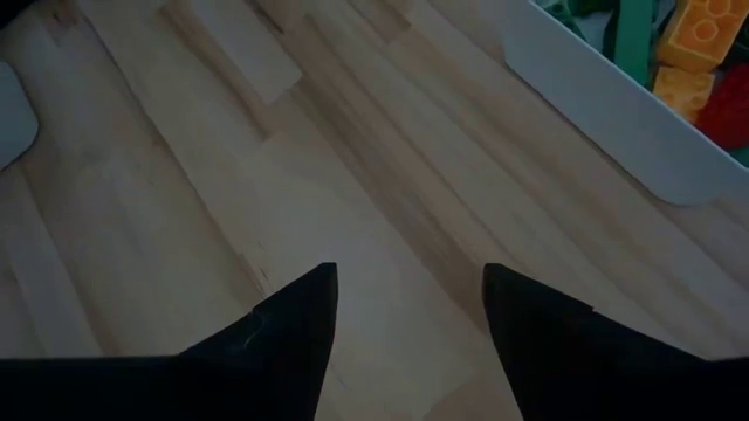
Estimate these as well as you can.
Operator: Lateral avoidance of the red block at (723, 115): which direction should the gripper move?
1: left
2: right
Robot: 1
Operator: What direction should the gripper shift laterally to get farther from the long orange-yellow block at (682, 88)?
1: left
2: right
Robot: 1
